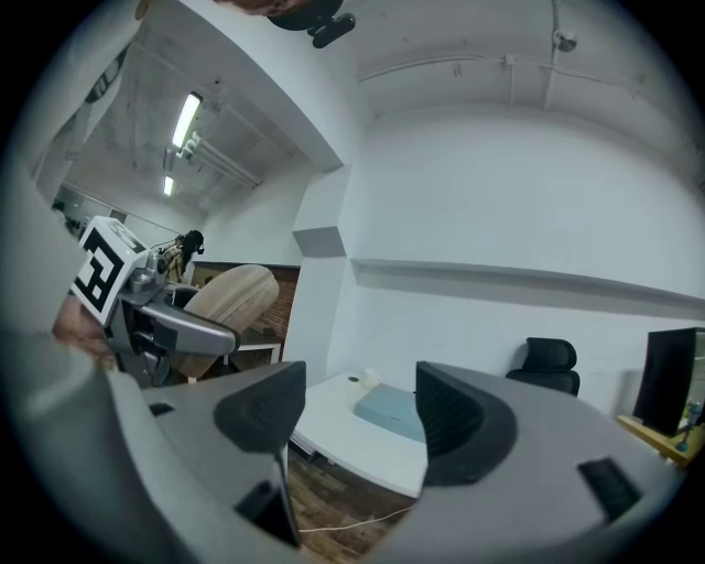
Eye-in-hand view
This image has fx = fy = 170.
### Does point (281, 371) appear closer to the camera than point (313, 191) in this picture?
Yes

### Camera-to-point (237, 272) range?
~6.7 inches

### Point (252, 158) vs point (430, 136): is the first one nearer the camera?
No

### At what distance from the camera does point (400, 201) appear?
~39.9 inches

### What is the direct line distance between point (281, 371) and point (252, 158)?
~136.4 inches

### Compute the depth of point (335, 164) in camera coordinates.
~43.4 inches

